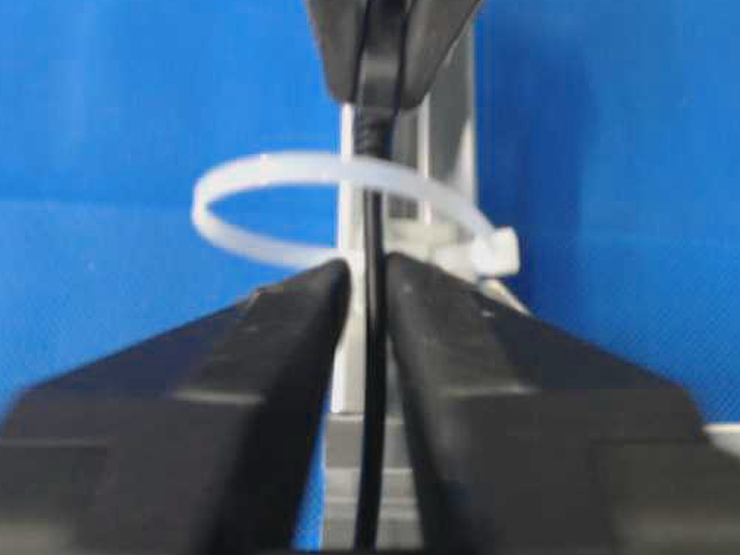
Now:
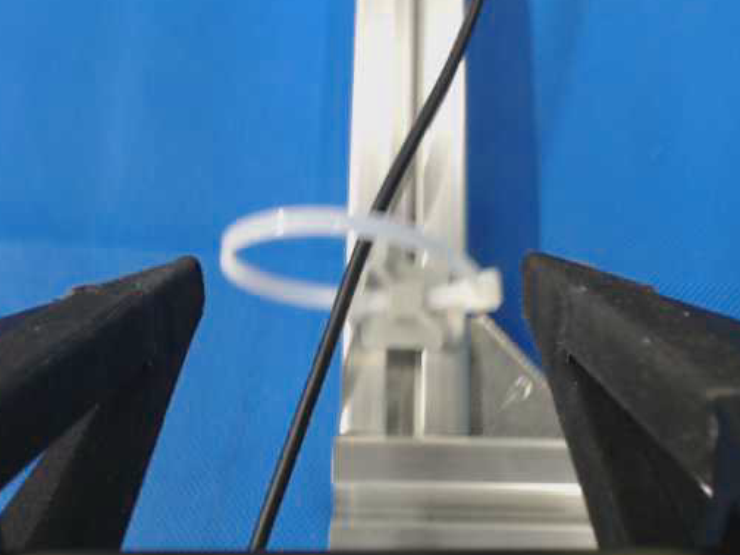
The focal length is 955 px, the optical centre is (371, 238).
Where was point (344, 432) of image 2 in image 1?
[337, 411]
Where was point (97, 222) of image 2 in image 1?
[59, 174]
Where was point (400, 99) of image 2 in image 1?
hidden
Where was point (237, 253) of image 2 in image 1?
[211, 206]
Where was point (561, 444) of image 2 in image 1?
hidden
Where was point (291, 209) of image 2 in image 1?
[275, 156]
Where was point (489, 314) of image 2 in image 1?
[501, 278]
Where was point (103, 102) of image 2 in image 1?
[65, 39]
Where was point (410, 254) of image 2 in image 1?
[412, 208]
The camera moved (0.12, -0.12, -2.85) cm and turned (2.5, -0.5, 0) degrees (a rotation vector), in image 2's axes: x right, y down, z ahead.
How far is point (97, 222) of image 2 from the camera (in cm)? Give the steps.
Match in image 1: (59, 174)
Lens distortion: small
Corrected for the turn = (59, 174) rotated by (-2.5, 0.5, 0) degrees = (69, 216)
Shift in x = 69 − 97 = -28 px
Pixels from centre = 69 − 371 = -302 px
Depth = (focal length × move right − pixels from centre × move ahead) / shift = (955 × 0.12 − (-302) × (-2.85)) / (-28) = (114.6 − 860.7) / (-28) = -746.1 / (-28) = 26.6 cm
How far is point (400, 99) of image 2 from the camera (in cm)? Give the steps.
Match in image 1: hidden, so can't triangulate
Depth ≈ 25.1 cm
